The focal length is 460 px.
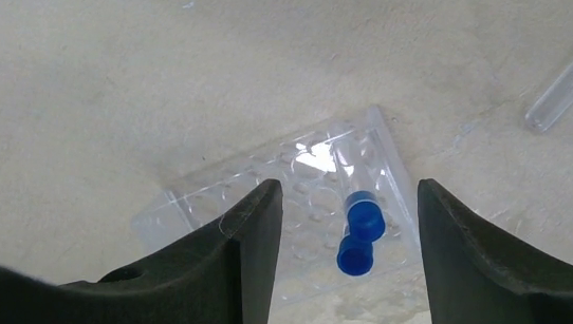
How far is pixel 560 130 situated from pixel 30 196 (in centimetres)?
30.0

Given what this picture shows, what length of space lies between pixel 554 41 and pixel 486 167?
2.77 inches

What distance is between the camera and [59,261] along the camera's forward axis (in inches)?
12.12

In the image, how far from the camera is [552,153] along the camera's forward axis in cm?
21.8

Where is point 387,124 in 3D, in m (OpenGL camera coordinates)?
(0.052, 0.020, -0.231)

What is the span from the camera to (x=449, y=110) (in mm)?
222

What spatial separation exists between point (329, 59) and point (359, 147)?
48 mm

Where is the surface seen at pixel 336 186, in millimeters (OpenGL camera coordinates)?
(28, -13, -250)

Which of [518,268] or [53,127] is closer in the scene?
[518,268]

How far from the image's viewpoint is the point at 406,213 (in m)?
0.25

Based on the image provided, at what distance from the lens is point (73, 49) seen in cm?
25.3

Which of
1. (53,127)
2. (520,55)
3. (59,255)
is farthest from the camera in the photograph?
(59,255)

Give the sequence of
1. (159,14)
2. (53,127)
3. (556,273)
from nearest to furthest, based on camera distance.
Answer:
(556,273) < (159,14) < (53,127)

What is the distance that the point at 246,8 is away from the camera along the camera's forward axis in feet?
0.74

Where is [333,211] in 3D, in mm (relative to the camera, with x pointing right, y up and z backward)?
(27, -27, -256)

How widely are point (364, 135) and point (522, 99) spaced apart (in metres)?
0.08

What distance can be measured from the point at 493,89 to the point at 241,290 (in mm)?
172

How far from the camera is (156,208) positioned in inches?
10.98

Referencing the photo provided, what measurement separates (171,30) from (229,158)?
0.07m

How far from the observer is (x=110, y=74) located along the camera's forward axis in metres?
0.25

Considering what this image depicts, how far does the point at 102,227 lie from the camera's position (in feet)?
0.96

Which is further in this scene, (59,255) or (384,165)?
(59,255)
